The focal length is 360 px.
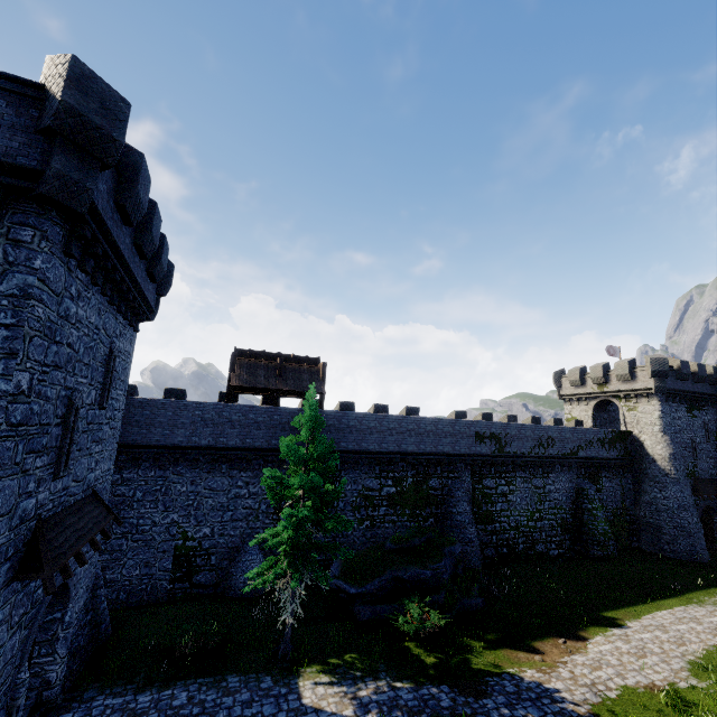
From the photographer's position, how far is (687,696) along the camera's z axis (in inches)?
514

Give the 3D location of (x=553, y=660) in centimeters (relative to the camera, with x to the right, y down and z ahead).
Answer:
(821, 1267, 1505)

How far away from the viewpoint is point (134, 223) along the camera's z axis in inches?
451

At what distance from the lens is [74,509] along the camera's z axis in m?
11.3

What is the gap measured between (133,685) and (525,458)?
89.9 ft

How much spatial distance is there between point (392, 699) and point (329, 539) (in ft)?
36.7

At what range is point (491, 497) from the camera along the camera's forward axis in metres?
27.8

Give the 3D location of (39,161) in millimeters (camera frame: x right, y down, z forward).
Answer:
(-6925, -4272, 7789)

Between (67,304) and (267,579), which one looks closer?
(67,304)

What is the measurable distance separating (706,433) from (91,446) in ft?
156

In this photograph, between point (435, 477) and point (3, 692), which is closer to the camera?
point (3, 692)

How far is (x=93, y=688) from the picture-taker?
12.4 meters

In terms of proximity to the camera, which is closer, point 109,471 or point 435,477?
point 109,471

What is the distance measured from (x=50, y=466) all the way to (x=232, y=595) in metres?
14.5

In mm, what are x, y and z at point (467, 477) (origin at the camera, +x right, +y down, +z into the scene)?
(8336, 9106, 27359)

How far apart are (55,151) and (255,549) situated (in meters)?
20.5

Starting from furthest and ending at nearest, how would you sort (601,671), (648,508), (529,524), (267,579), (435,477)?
(648,508) → (529,524) → (435,477) → (601,671) → (267,579)

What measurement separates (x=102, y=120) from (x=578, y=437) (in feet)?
120

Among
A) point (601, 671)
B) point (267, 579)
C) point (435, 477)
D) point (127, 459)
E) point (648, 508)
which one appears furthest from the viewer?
point (648, 508)

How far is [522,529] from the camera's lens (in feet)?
93.2

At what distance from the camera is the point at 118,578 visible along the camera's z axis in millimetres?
18688

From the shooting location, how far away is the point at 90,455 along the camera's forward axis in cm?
1246

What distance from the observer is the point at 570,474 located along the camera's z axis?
3120 cm
